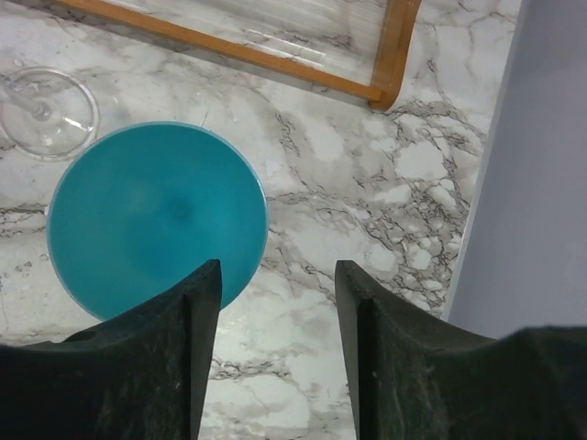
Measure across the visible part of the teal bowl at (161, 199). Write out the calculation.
Actual size ≈ 8.2 cm
Edges: (48, 229), (266, 206)
Size in pixels = sqrt((266 - 48)^2 + (229 - 206)^2) = 219 px
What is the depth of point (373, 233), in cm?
34.8
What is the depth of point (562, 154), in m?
0.339
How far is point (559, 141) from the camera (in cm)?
34.6
